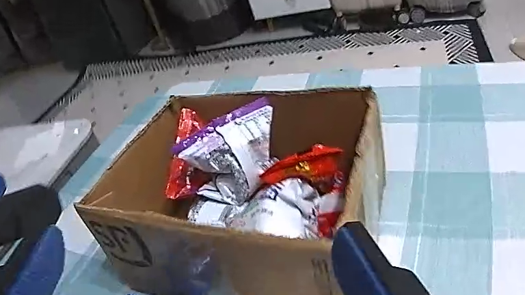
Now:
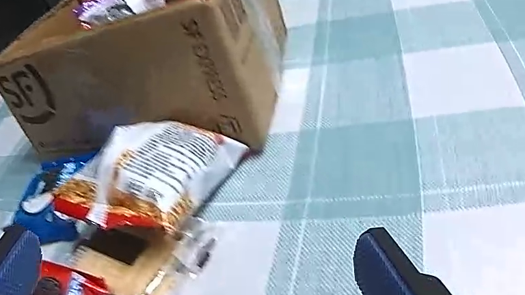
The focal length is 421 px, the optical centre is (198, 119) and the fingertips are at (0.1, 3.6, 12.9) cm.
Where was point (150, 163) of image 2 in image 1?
out of view
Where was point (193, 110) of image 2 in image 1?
out of view
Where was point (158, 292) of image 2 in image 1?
out of view
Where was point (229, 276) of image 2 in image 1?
out of view
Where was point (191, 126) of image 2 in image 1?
out of view
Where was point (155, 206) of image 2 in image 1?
out of view
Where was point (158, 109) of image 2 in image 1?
out of view
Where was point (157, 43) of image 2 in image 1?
[277, 258]
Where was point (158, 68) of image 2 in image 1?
[271, 270]
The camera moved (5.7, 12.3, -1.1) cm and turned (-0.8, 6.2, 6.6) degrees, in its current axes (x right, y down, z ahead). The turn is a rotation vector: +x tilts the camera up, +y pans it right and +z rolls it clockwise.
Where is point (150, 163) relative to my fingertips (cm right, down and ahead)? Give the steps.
Same point in image 1: out of view, so can't triangulate
Estimated depth: about 23.2 cm
Right of the camera = (x - centre x) * depth / focal length = (150 - 198) * 23.2 / 421 = -2.6 cm
Down from the camera = (y - centre y) * depth / focal length = (163 - 119) * 23.2 / 421 = 2.4 cm
Offset = (right, down, depth) - fingertips = (-2.6, 2.4, 23.2) - (0.1, 3.6, 12.9) = (-2.7, -1.2, 10.3) cm
Between the fingers? no
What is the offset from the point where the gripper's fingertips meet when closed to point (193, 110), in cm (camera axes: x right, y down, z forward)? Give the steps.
Same point in image 1: out of view, so can't triangulate
Estimated depth: about 27.9 cm
Right of the camera = (x - centre x) * depth / focal length = (193 - 198) * 27.9 / 421 = -0.3 cm
Down from the camera = (y - centre y) * depth / focal length = (110 - 119) * 27.9 / 421 = -0.6 cm
Offset = (right, down, depth) - fingertips = (-0.3, -0.6, 27.9) - (0.1, 3.6, 12.9) = (-0.4, -4.2, 15.0) cm
Between the fingers? no
